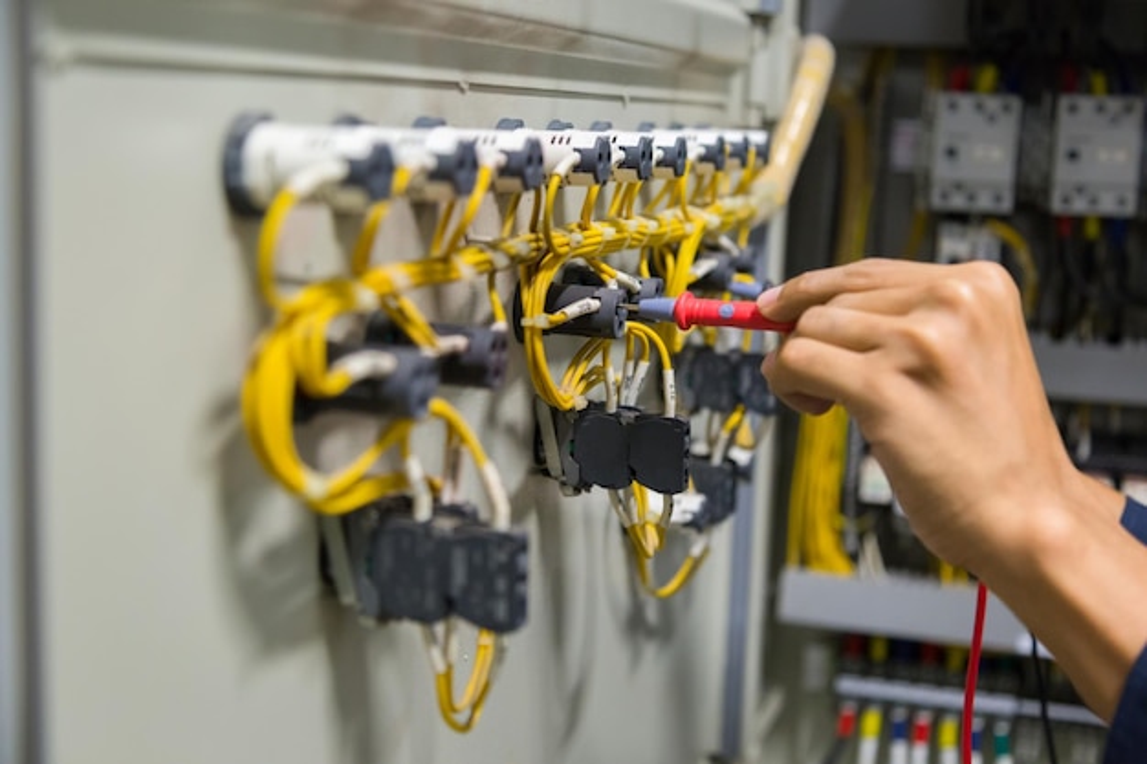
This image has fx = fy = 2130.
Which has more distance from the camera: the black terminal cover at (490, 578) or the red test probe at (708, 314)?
red test probe

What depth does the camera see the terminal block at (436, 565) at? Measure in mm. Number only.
619

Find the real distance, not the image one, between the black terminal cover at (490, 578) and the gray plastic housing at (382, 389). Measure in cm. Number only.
6.5

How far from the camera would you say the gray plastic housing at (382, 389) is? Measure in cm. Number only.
59.5

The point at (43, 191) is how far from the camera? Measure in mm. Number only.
512

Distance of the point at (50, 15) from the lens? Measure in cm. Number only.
51.0

